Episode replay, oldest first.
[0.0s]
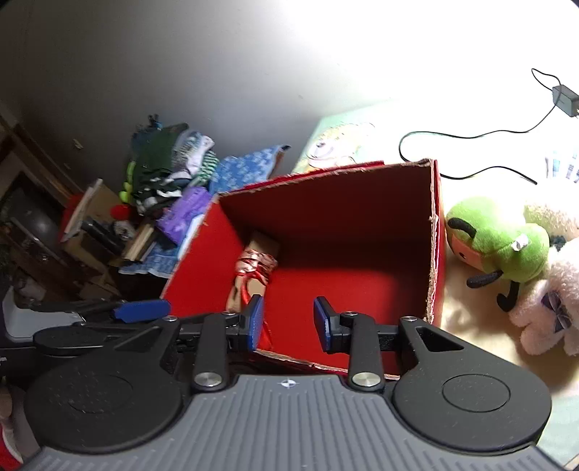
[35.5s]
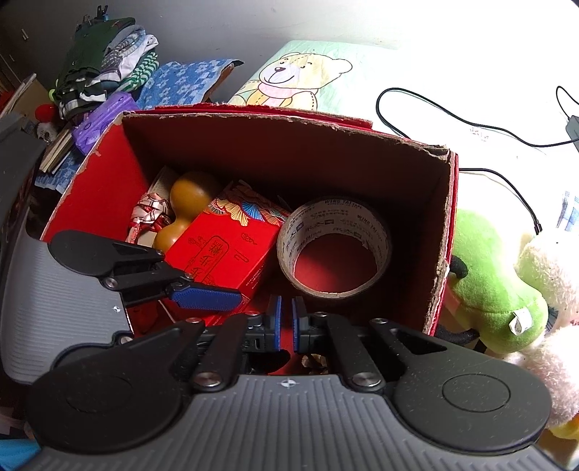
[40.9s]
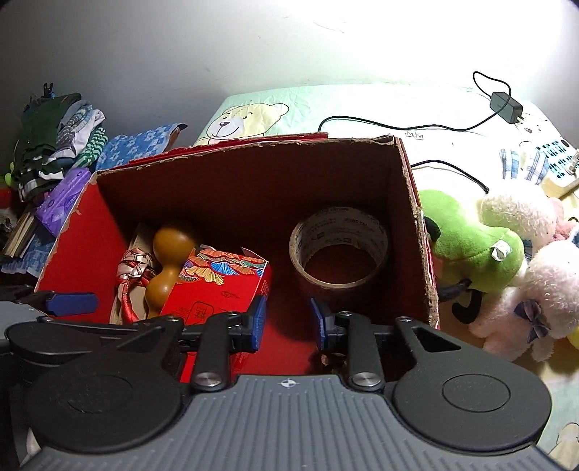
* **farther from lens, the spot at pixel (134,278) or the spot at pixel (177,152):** The spot at pixel (134,278)
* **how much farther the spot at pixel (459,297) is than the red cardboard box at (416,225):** 0.083 metres
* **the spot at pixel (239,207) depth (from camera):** 0.259 metres
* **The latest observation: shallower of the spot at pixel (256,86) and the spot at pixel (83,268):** The spot at pixel (83,268)
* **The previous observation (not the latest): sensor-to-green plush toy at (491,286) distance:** 0.142 metres
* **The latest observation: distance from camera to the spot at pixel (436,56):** 0.418 metres
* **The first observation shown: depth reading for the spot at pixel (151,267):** 0.692 metres
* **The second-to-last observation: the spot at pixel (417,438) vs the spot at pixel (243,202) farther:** The spot at pixel (243,202)
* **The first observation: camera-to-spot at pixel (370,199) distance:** 0.289 metres
